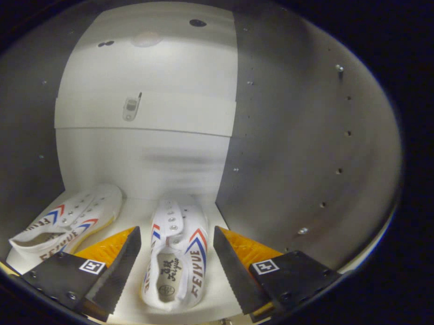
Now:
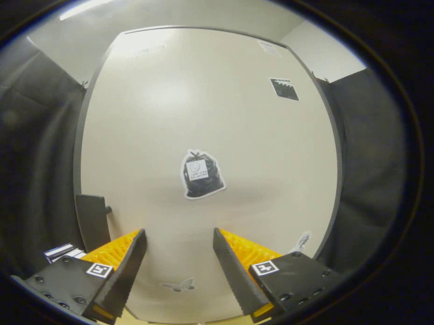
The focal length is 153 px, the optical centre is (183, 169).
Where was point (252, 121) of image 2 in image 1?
out of view
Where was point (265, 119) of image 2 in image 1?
out of view
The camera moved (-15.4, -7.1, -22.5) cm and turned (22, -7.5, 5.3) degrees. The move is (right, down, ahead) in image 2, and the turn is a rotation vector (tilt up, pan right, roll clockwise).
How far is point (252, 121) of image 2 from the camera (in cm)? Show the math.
Match in image 1: out of view, so can't triangulate
Depth ~ 15.7 cm
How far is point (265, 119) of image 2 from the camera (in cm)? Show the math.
Match in image 1: out of view, so can't triangulate
Depth ~ 15.6 cm
